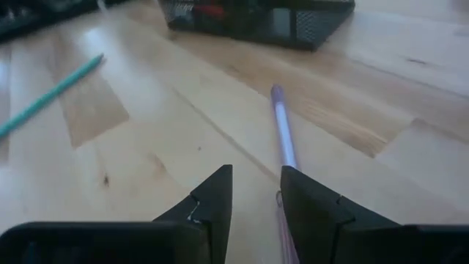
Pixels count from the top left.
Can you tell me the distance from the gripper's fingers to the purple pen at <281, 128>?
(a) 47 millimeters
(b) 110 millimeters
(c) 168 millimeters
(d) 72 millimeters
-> (a) 47 millimeters
